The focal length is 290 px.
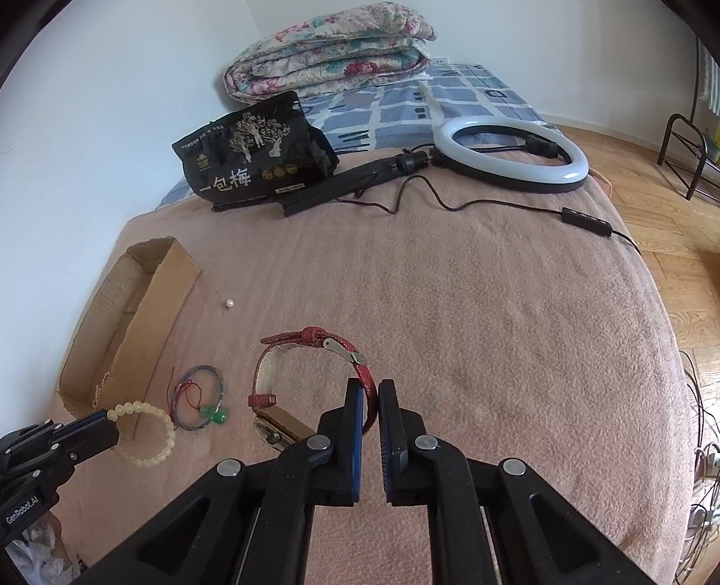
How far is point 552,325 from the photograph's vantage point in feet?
0.66

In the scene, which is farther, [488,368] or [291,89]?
[291,89]

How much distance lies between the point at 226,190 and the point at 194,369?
279mm

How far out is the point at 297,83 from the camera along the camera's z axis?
2.624ft

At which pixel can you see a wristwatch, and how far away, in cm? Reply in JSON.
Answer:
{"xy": [311, 341], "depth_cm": 12.4}

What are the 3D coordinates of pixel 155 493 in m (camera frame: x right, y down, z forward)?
(-0.208, 0.196, 0.179)

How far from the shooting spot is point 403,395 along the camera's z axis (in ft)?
0.66

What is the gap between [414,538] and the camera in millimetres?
137

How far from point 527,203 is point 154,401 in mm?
495

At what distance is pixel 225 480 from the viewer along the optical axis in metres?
0.06

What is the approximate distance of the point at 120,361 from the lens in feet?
0.71

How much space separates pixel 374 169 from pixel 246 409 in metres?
0.32

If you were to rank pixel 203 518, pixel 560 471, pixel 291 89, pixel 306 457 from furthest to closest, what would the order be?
1. pixel 291 89
2. pixel 560 471
3. pixel 306 457
4. pixel 203 518

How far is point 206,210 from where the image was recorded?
0.47 meters

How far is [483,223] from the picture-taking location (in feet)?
0.96

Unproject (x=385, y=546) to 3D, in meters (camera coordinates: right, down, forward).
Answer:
(0.016, 0.170, 0.136)

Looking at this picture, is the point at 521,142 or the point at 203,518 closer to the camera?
the point at 203,518

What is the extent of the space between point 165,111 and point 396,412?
3.289 ft
